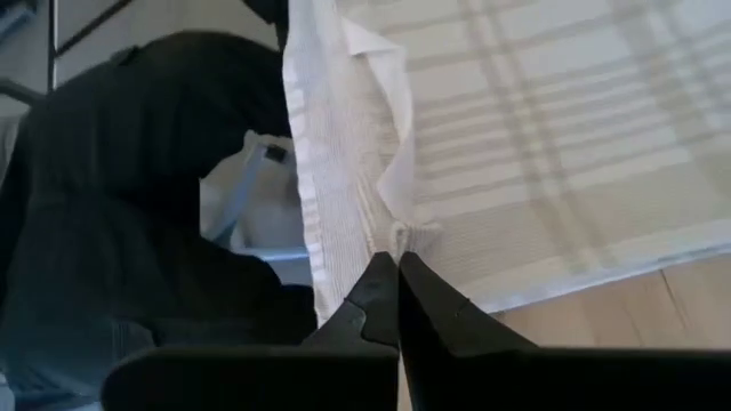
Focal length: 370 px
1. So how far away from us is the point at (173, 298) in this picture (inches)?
around 16.0 inches
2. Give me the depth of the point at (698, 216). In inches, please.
around 6.0 inches
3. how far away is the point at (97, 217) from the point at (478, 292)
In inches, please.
around 18.3 inches
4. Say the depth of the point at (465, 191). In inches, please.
around 7.1 inches
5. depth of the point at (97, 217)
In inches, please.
around 17.4 inches
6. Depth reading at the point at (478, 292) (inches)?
around 6.5 inches
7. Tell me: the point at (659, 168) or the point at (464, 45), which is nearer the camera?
the point at (659, 168)
